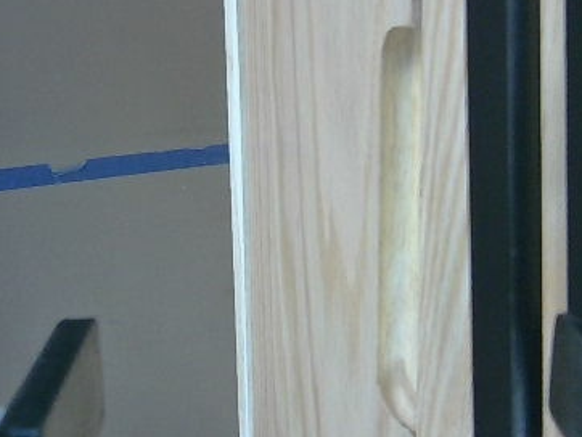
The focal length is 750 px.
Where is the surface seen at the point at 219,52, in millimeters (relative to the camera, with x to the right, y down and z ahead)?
(-34, -79, 352)

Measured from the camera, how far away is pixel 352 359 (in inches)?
10.70

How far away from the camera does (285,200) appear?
31.2cm

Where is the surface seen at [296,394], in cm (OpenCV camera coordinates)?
(0.2, 7.5, 32.8)

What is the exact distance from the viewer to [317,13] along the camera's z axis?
0.261 meters

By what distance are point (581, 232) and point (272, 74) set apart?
173mm

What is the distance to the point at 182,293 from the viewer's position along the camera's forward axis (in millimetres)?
375

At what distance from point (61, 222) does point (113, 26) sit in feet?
0.303

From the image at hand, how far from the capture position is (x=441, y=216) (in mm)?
209

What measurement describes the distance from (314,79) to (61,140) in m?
0.130

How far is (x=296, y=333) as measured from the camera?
318 mm

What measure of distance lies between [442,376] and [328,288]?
7.1 centimetres

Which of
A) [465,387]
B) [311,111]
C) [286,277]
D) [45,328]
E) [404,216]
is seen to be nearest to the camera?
[465,387]

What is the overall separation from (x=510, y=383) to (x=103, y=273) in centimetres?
24.8

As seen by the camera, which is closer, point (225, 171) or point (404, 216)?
point (404, 216)

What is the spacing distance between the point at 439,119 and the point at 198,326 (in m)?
0.215

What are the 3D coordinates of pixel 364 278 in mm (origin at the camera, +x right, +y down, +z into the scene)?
(24, 20, 255)

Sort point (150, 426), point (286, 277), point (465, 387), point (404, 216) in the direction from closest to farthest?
point (465, 387) → point (404, 216) → point (286, 277) → point (150, 426)

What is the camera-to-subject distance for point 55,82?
1.072 feet

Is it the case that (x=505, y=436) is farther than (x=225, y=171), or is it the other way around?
(x=225, y=171)

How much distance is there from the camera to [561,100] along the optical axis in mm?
161

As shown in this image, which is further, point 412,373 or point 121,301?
point 121,301

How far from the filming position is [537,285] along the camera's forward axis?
0.142m
